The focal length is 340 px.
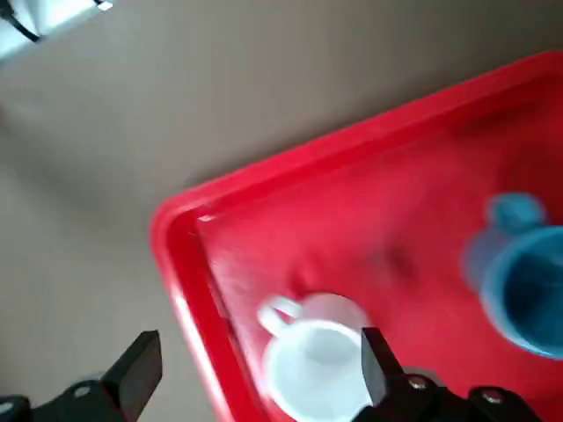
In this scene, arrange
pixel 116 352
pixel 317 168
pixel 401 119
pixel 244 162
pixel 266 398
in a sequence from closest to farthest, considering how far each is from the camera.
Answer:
pixel 401 119
pixel 317 168
pixel 244 162
pixel 266 398
pixel 116 352

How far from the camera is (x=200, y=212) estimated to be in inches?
10.92

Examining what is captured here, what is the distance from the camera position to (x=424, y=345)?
10.73 inches

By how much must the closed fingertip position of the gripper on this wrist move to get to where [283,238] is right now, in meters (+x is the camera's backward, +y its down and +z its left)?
(-0.129, -0.033, -0.009)

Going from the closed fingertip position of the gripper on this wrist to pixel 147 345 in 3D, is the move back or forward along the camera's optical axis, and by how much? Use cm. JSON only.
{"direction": "back", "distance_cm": 3.1}

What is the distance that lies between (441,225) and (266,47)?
194 millimetres

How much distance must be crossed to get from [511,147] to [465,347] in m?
0.157

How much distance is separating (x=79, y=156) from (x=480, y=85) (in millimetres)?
332

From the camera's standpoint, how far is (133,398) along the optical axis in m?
0.113

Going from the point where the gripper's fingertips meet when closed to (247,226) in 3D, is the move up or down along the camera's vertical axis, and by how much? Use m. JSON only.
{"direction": "up", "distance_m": 0.043}

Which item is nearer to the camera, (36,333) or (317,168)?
(317,168)

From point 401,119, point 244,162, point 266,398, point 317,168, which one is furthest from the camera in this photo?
point 266,398

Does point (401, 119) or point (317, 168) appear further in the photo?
point (317, 168)

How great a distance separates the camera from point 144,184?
12.01 inches

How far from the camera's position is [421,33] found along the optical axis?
0.246 m

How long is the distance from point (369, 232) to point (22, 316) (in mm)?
362

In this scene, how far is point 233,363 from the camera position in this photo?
11.80 inches

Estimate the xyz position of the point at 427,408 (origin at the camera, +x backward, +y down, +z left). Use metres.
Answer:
(-0.086, 0.050, -0.037)

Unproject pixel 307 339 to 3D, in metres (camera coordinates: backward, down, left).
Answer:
(-0.279, 0.104, -0.020)

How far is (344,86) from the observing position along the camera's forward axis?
261 millimetres

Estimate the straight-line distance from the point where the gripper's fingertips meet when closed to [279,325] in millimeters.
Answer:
137

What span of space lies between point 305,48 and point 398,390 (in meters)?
0.245

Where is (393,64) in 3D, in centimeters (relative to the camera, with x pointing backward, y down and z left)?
(-25.2, -11.0, -8.3)

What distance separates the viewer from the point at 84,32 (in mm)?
298

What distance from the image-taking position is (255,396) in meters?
0.308

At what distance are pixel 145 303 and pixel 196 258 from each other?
0.250 ft

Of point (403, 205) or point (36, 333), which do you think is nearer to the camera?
point (403, 205)
